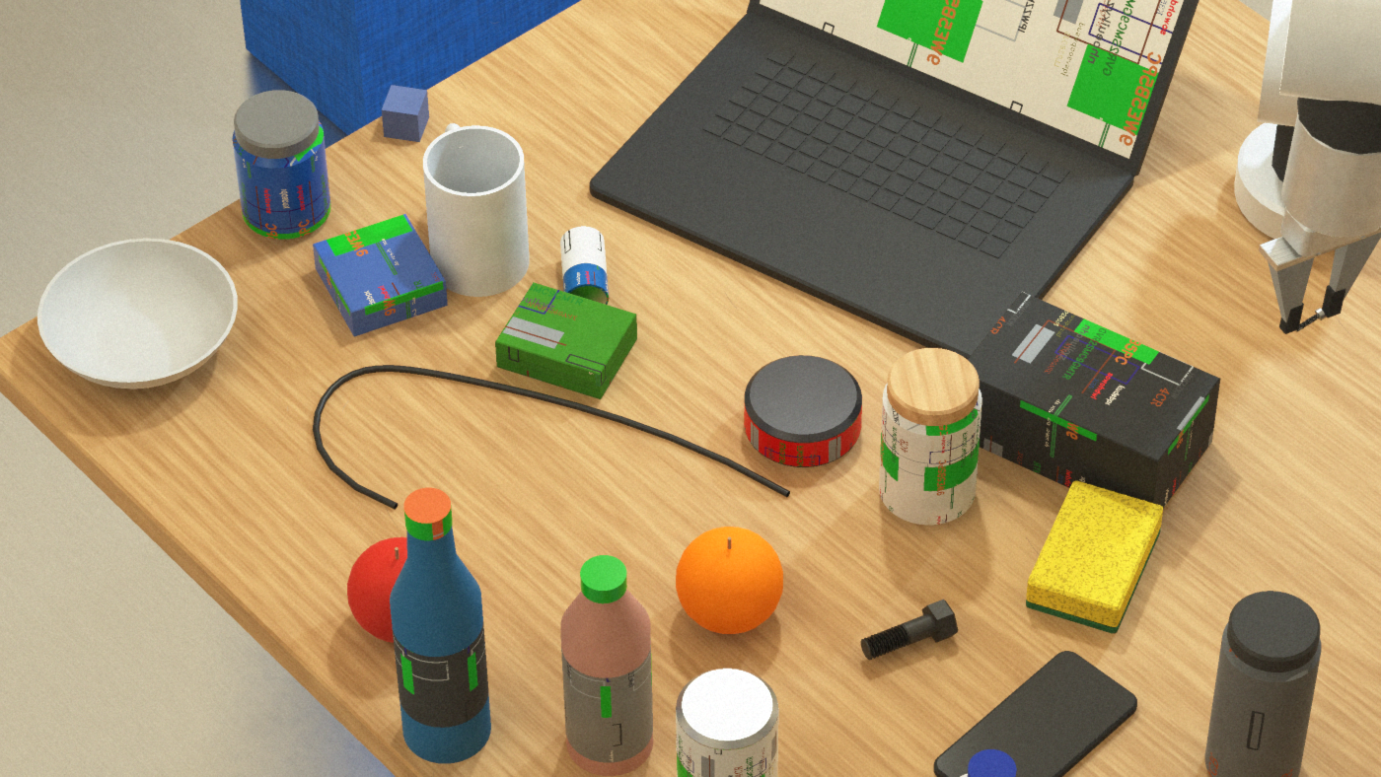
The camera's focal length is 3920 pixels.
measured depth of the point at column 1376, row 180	2.37 m
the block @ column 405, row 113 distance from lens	3.03 m
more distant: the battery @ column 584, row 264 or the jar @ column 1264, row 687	the battery
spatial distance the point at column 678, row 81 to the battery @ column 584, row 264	0.25 m
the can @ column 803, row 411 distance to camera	2.80 m
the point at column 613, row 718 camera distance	2.58 m
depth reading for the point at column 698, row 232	2.96 m
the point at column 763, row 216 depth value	2.97 m
